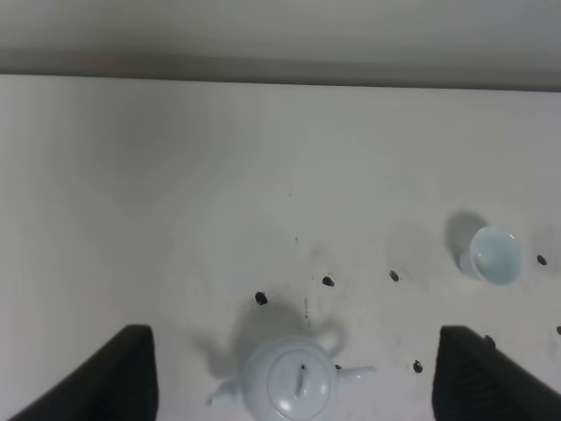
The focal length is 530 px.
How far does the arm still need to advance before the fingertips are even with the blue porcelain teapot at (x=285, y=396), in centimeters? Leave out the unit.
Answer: 19.1
